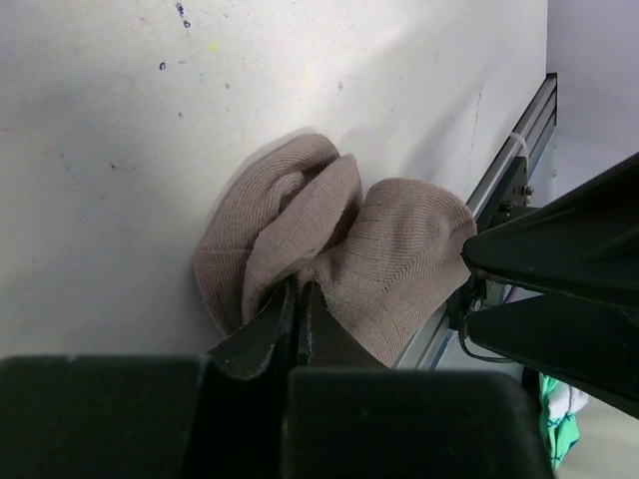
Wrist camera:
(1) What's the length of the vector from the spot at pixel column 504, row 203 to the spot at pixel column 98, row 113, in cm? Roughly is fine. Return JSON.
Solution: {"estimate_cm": 33}
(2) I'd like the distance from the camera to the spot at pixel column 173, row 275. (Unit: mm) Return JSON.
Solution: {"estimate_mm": 117}
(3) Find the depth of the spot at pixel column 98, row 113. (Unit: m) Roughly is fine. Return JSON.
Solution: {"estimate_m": 0.09}
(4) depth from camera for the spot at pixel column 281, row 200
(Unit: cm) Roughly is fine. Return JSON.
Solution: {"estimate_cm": 14}
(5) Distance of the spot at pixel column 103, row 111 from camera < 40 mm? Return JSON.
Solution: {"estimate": false}
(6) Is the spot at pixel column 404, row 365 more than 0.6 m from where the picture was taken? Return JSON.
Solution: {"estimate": false}
